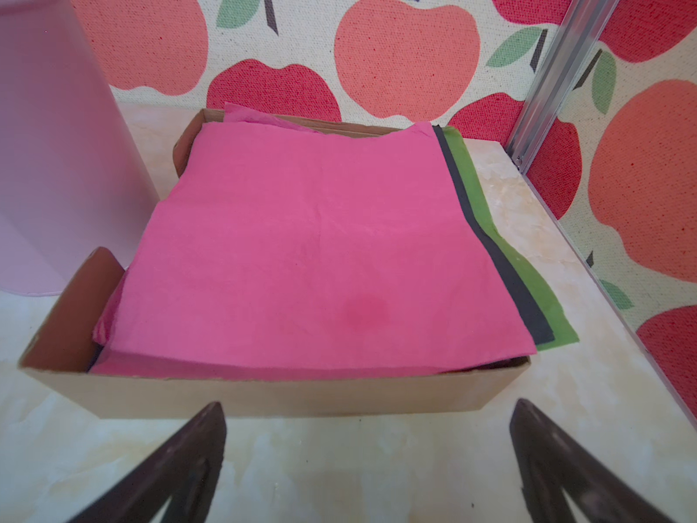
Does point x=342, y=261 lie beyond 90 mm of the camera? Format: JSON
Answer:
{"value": true}
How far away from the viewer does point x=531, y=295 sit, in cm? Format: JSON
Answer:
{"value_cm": 15.0}
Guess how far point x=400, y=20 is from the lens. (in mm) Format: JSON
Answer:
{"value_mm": 345}
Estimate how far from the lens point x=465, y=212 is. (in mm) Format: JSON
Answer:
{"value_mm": 207}
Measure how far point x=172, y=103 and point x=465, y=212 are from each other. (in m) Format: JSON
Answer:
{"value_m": 0.412}
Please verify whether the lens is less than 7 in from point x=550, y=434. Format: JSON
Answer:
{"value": true}
